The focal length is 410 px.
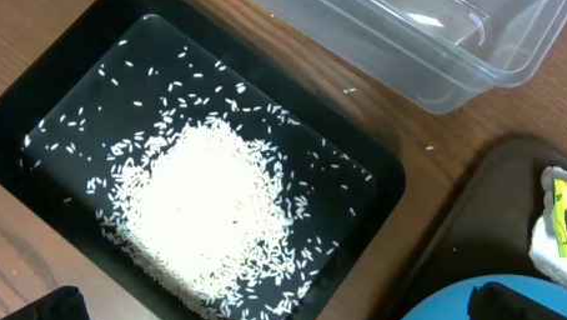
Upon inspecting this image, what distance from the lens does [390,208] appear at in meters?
0.311

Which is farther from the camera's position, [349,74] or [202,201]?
[349,74]

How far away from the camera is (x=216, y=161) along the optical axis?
12.70 inches

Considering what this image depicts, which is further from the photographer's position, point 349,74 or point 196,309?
point 349,74

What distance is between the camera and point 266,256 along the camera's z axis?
309 millimetres

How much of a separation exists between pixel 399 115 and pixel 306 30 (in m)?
0.107

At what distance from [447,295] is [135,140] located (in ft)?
0.836

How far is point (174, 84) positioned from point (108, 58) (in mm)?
60

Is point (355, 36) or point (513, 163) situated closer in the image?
point (355, 36)

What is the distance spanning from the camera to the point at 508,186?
33.3cm

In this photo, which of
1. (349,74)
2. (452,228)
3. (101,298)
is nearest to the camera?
(101,298)

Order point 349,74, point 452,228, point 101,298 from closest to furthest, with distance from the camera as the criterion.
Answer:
point 101,298, point 452,228, point 349,74

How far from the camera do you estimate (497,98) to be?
0.354 metres

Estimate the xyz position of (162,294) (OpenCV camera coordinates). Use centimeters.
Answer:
(-8.9, 9.9, 29.6)

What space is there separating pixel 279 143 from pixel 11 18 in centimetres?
25.4

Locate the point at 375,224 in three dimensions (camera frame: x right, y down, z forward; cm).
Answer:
(7.1, 5.0, 31.4)

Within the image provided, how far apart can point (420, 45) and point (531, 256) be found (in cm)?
18.6

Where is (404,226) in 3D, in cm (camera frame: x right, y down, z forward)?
(9.5, 5.3, 32.2)

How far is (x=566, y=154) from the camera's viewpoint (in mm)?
346

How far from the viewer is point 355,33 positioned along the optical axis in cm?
30.6

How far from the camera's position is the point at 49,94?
313mm

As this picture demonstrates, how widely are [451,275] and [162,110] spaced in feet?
0.862

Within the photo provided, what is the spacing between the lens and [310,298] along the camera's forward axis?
0.304 meters
